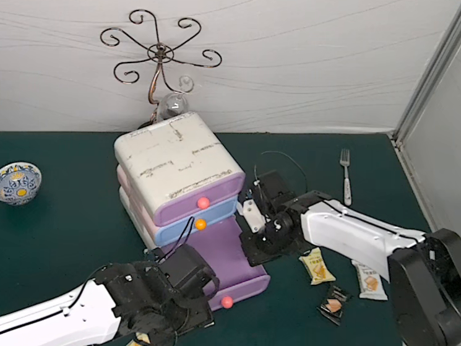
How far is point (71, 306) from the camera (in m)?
0.508
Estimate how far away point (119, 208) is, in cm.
106.6
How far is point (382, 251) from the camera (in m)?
0.547
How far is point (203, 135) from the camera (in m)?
0.931
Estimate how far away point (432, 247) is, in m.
0.541
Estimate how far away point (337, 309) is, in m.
0.906
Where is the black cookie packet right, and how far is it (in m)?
(332, 307), 0.909 m
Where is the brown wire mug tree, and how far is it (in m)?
(164, 57), 0.943 m
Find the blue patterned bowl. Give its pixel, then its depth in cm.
(15, 183), 110.3 cm
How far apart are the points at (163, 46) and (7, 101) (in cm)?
46.8
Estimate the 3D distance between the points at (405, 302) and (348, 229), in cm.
13.5
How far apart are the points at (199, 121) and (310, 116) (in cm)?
41.9
